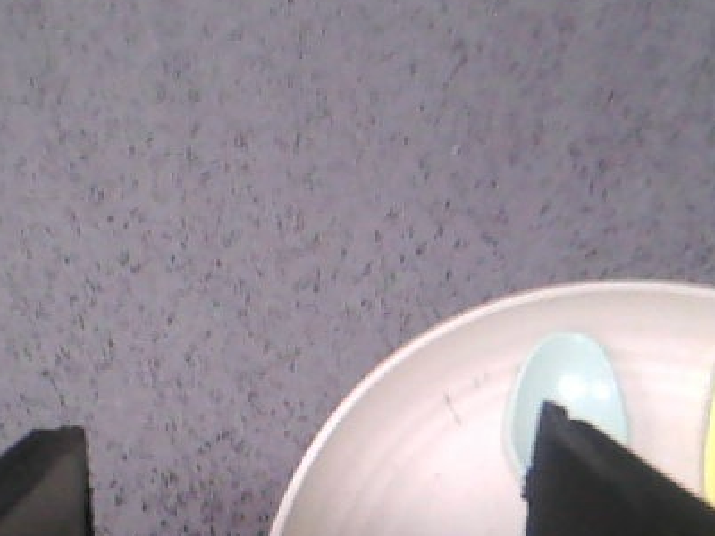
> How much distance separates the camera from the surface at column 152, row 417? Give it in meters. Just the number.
0.277
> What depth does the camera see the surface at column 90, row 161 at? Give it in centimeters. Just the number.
33.7
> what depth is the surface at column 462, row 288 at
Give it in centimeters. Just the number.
29.5
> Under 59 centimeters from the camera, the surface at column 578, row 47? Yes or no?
Yes.
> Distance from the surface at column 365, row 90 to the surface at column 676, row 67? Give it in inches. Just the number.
4.6
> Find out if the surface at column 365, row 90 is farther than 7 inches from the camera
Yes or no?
Yes.
